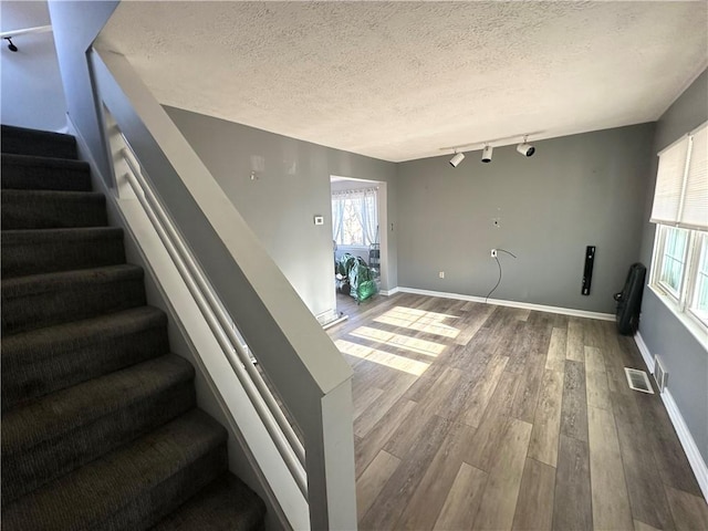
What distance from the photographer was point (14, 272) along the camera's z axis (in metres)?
1.22

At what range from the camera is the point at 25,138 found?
167cm

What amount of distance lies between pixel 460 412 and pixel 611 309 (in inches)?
120

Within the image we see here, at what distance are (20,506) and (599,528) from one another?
7.39ft

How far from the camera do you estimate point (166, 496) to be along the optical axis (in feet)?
3.08

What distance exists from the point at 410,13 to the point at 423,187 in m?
3.82

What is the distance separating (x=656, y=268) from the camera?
2.91m

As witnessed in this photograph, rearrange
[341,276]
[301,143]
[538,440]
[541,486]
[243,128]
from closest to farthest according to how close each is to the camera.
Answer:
1. [541,486]
2. [538,440]
3. [243,128]
4. [301,143]
5. [341,276]

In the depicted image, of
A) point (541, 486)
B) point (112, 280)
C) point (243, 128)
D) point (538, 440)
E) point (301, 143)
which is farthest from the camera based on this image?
point (301, 143)

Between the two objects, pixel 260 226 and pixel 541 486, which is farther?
pixel 260 226

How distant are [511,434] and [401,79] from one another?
252cm

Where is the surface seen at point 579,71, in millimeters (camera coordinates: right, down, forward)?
(1483, -1279, 1912)

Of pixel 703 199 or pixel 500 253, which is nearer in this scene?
pixel 703 199

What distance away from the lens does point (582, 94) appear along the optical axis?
233cm

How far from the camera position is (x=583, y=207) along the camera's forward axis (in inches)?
149

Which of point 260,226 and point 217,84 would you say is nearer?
point 217,84

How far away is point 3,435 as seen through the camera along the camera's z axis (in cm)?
82

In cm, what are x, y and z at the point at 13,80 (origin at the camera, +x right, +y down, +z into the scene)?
(-272, -148, 232)

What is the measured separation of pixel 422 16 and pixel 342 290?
15.2 ft

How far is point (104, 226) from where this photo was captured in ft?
5.28

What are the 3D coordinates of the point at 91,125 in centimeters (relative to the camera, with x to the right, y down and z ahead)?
(-143, -76, 158)

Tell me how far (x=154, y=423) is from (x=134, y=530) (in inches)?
12.5

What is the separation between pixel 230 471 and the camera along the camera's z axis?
1.12 m
